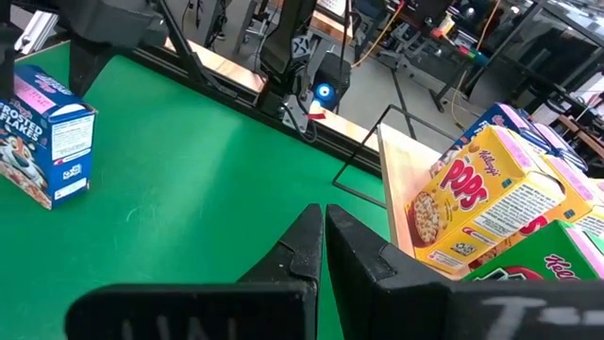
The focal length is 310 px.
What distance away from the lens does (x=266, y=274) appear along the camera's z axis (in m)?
0.06

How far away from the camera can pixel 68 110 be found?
26.3 cm

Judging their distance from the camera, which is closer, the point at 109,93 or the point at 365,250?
the point at 365,250

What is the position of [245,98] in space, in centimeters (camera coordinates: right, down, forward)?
(-10.9, -14.0, 61.3)

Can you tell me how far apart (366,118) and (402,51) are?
183.8cm

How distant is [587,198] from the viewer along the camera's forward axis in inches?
9.48

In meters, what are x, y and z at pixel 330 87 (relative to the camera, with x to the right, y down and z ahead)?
(0.198, -0.542, 2.043)

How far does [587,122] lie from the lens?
10.105ft

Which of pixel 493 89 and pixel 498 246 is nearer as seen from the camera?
pixel 498 246

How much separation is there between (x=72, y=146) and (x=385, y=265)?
324 millimetres

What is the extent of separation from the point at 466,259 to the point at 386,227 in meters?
0.28

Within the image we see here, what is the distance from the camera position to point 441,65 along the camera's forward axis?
4.19 meters

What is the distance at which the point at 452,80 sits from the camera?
13.988ft

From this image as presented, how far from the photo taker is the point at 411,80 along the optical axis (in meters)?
4.59

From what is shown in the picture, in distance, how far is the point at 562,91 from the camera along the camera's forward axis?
357.6 cm

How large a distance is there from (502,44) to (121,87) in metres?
4.59

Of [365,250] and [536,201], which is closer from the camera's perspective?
[365,250]

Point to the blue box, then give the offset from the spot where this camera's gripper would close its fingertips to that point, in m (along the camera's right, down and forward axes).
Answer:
(47, 137), offset (-0.227, -0.046, 0.151)

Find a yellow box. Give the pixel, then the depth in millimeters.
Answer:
[481,208], 236 millimeters
